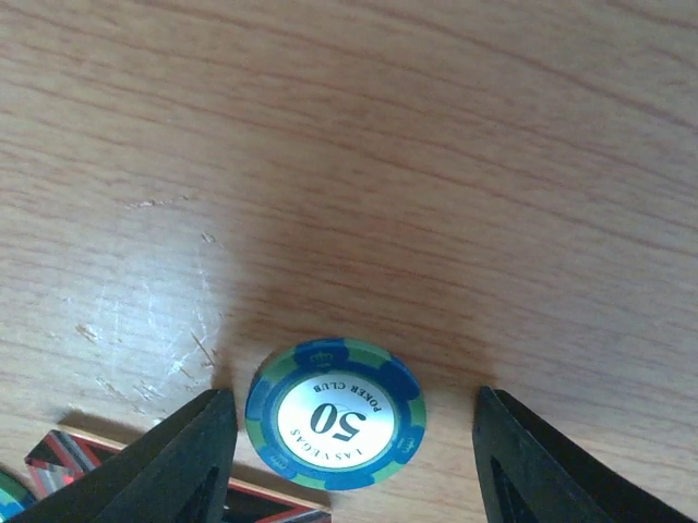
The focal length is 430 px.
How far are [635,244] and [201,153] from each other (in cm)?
8.4

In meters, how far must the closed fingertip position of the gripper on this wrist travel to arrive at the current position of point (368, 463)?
0.013

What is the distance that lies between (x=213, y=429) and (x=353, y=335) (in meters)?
0.033

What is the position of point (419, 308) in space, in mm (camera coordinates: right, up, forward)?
(14, -10, 87)

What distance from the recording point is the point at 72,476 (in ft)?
0.308

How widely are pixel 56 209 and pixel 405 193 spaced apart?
0.066 meters

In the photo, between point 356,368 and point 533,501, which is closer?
point 533,501

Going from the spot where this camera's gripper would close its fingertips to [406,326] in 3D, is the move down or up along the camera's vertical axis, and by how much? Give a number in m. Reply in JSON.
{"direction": "up", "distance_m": 0.020}

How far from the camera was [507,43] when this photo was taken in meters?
0.071

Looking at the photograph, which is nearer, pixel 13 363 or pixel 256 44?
pixel 256 44

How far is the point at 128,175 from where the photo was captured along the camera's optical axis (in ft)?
0.256

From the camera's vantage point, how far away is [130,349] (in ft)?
0.297

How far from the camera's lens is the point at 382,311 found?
0.287ft

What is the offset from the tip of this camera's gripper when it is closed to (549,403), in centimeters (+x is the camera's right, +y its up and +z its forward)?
(4.4, 0.2, 0.0)

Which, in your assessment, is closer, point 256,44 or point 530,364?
point 256,44

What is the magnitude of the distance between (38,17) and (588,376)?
0.124m

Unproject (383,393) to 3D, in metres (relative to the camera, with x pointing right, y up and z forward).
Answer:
(0.007, -0.028, 0.091)

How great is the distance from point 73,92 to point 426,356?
83mm

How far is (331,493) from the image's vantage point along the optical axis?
0.105 meters

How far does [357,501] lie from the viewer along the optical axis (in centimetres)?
10.6

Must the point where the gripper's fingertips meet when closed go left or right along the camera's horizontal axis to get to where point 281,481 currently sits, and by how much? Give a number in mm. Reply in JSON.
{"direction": "left", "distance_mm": 17}

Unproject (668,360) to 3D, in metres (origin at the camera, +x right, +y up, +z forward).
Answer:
(0.069, -0.022, 0.092)

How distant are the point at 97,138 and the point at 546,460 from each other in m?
0.091

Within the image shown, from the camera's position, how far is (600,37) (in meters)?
0.070

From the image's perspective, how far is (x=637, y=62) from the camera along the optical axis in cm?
7.2
